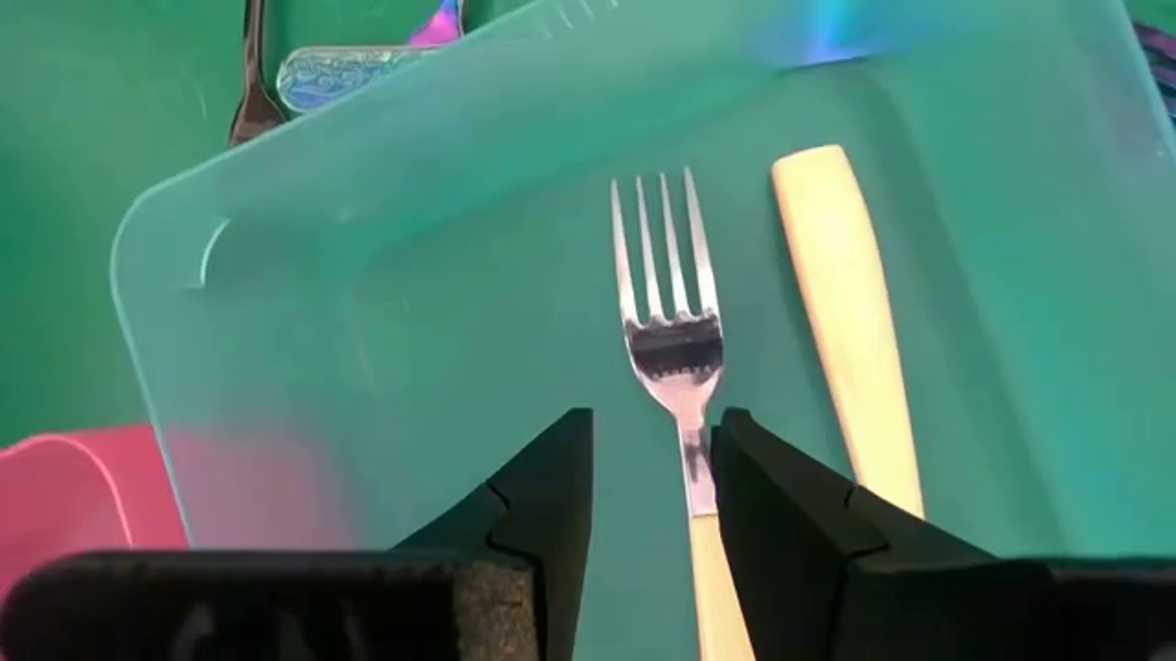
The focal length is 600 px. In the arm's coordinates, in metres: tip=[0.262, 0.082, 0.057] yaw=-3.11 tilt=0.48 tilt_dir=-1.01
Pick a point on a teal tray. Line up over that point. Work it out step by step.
Teal tray: pixel (364, 287)
Where the gripper would land: (678, 416)
Error right in the image ~ -0.096 m
Error up in the image ~ 0.037 m
Image right, in the arm's axes = (cos(yaw), sin(yaw)) = (cos(-3.11), sin(-3.11)) = (-1.000, -0.032)
Image up, in the arm's axes = (-sin(yaw), cos(yaw)) = (0.032, -1.000)
Move = error right * image right + error up * image up = -0.096 * (-1.000, -0.032) + 0.037 * (0.032, -1.000) = (0.097, -0.034) m
New position = tip + move = (0.262, 0.082) + (0.097, -0.034) = (0.359, 0.048) m
Length of the move = sqrt(0.097**2 + (-0.034)**2) = 0.103 m
Lined up already (within 0.02 m)? 0.103 >= 0.02, so no
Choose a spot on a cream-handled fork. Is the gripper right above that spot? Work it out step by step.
Cream-handled fork: pixel (675, 342)
Where the gripper would land: (678, 416)
Error right in the image ~ 0.000 m
Error up in the image ~ 0.019 m
Image right, in the arm's axes = (cos(yaw), sin(yaw)) = (cos(-3.11), sin(-3.11)) = (-1.000, -0.032)
Image up, in the arm's axes = (-sin(yaw), cos(yaw)) = (0.032, -1.000)
Move = error right * image right + error up * image up = 0.000 * (-1.000, -0.032) + 0.019 * (0.032, -1.000) = (0.001, -0.019) m
New position = tip + move = (0.262, 0.082) + (0.001, -0.019) = (0.263, 0.063) m
Length of the move = sqrt(0.001**2 + (-0.019)**2) = 0.019 m
Lined up (within 0.02 m)? 0.019 < 0.02, so yes
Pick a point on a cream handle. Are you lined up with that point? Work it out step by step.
Cream handle: pixel (818, 193)
Where the gripper would land: (678, 416)
Error right in the image ~ 0.035 m
Error up in the image ~ 0.054 m
Image right, in the arm's axes = (cos(yaw), sin(yaw)) = (cos(-3.11), sin(-3.11)) = (-1.000, -0.032)
Image up, in the arm's axes = (-sin(yaw), cos(yaw)) = (0.032, -1.000)
Move = error right * image right + error up * image up = 0.035 * (-1.000, -0.032) + 0.054 * (0.032, -1.000) = (-0.033, -0.055) m
New position = tip + move = (0.262, 0.082) + (-0.033, -0.055) = (0.229, 0.027) m
Length of the move = sqrt((-0.033)**2 + (-0.055)**2) = 0.064 m
Lined up (within 0.02 m)? 0.064 >= 0.02, so no
